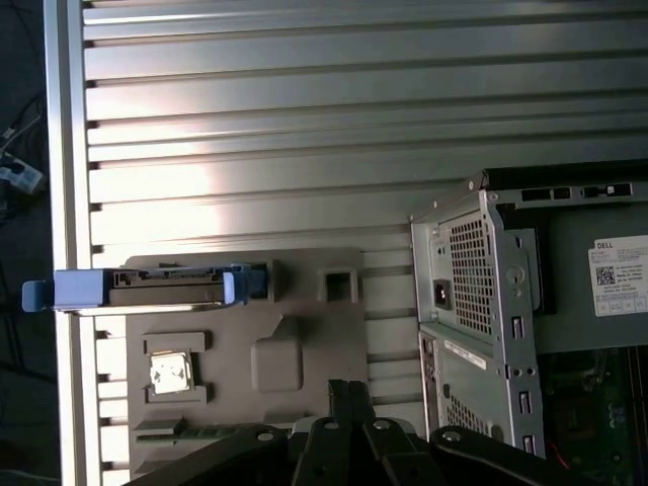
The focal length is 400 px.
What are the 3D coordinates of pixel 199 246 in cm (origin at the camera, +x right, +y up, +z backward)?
(-11.6, 0.1, -37.5)

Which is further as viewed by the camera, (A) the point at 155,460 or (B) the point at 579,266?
(A) the point at 155,460

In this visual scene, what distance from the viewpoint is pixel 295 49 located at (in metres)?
0.386

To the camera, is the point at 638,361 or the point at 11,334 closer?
the point at 638,361

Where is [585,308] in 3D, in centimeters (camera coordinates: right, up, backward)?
(14.5, -3.3, -21.9)

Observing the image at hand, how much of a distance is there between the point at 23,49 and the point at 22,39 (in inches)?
1.12

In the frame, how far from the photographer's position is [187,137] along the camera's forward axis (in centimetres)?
38.0

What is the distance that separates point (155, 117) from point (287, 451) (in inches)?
14.20

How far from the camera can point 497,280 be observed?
20.5 centimetres

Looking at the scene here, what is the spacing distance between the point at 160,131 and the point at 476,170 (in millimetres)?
305

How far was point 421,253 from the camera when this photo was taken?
0.368m

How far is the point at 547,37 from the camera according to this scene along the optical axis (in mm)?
392

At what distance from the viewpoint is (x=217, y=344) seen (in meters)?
0.363

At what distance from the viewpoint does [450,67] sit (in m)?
0.388

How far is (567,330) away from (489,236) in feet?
0.231

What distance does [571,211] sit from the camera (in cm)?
22.1

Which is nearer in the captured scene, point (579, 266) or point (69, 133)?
point (579, 266)

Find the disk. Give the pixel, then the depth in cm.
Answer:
(167,289), 21.8 cm

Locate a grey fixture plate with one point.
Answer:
[305,339]
